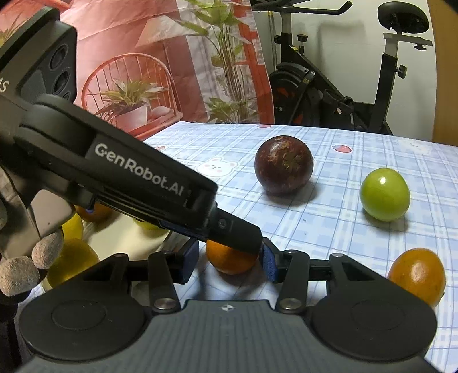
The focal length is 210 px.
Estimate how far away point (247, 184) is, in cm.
25.3
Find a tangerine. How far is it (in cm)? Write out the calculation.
Position in the image: (229, 260)
Opposite edges: (205, 253), (251, 267)
Size in pixels = sqrt((251 - 205)^2 + (267 - 253)^2) = 48 px
True size: about 3.3 cm
Distance = focal length * true size / size in pixels = 210 * 3.3 / 48 = 14.4 cm
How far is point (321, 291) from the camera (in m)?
0.122
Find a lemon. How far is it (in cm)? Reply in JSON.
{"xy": [72, 228], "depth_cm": 19.1}
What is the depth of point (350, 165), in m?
0.237
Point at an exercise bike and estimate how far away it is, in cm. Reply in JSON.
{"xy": [306, 97], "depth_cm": 98.2}
